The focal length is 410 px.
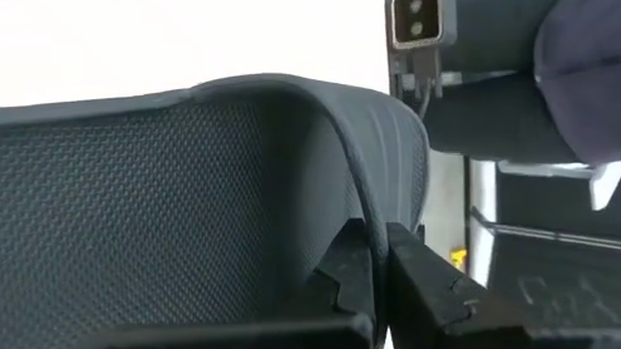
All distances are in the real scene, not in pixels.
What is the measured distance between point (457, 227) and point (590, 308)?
0.734 m

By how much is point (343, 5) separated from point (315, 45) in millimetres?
45

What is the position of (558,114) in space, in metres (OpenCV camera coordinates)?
(0.414, -0.099, 0.639)

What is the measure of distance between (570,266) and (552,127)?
5.470 ft

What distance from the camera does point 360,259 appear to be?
0.082m

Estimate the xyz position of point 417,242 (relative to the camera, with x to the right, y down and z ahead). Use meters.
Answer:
(0.024, 0.015, 0.090)

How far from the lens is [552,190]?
2038 mm

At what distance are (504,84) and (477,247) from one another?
1.753m

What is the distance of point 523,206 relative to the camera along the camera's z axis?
84.86 inches

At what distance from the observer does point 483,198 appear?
2247 mm

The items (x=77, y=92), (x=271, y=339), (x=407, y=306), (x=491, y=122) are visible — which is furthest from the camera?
(x=491, y=122)

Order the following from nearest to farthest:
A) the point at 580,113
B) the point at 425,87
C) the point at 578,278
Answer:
1. the point at 425,87
2. the point at 580,113
3. the point at 578,278

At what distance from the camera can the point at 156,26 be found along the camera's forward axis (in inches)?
8.42

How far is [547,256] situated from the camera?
2.037 metres

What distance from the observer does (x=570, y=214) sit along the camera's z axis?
1973mm

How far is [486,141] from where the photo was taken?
30.01 inches

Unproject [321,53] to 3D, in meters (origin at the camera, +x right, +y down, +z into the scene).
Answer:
(0.009, -0.086, 0.289)

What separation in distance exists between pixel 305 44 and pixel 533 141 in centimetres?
58.3

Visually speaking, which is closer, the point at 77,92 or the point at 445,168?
the point at 77,92

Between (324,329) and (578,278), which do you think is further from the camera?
(578,278)

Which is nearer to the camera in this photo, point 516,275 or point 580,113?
point 580,113

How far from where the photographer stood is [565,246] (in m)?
1.981

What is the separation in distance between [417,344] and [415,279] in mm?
11
